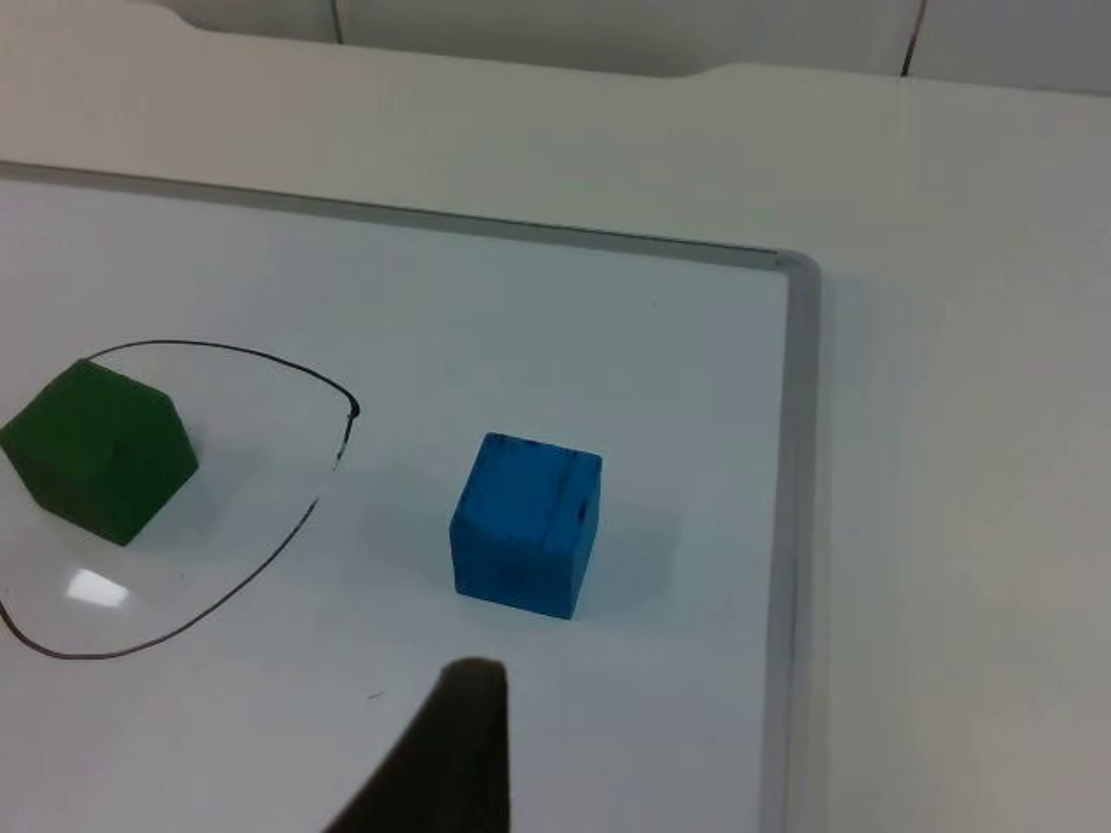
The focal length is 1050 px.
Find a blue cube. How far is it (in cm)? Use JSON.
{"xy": [528, 524], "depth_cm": 39.3}
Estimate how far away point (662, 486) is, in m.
0.466
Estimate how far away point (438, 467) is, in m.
0.474
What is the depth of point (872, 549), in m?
0.446
